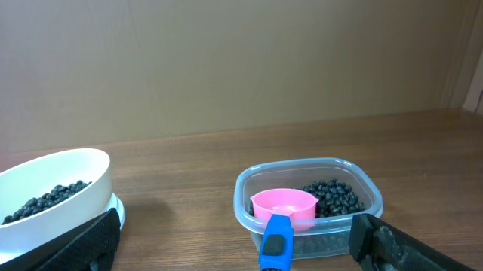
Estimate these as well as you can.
gripper advance to level with the bowl @ (66, 166) - 0.255 m.
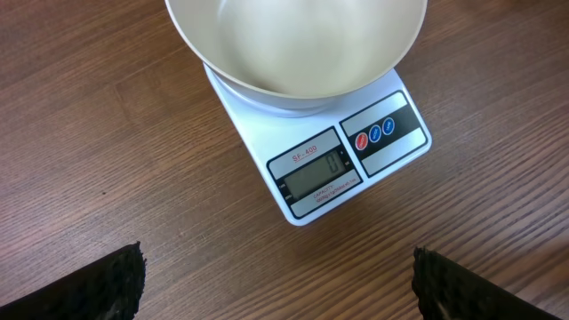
gripper advance to level with the white scale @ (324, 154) - 0.153 m.
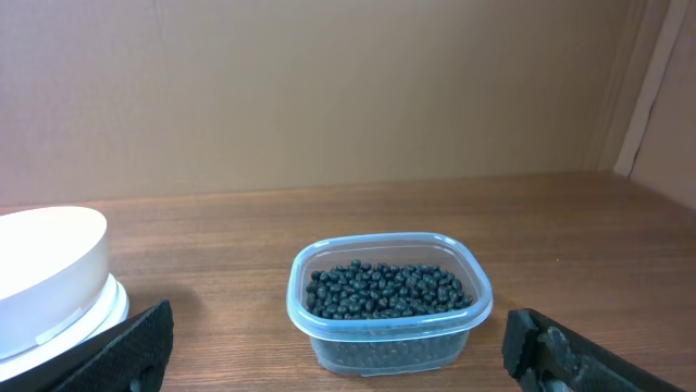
gripper advance to level with the white bowl @ (54, 249) - 0.235 m.
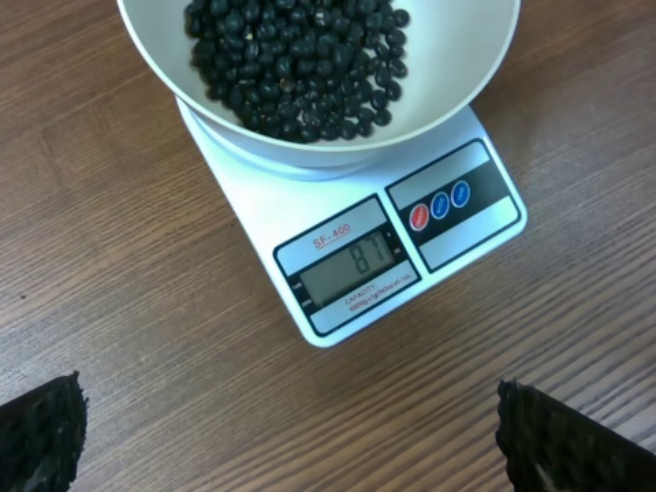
gripper advance to level with the white scale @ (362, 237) - 0.154 m.
